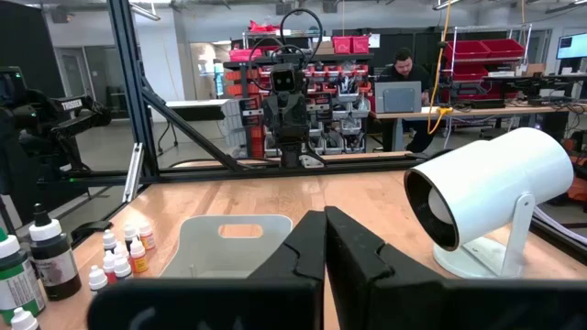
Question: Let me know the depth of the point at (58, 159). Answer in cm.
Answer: About 73.6 centimeters.

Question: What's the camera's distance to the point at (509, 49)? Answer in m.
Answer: About 3.588 meters.

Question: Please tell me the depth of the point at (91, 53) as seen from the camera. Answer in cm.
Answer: About 416.8 centimeters.

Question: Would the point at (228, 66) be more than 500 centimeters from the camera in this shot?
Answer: Nope.

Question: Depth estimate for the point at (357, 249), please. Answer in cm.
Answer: About 7.2 centimeters.

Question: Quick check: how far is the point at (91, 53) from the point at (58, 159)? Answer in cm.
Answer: About 441.5 centimeters.

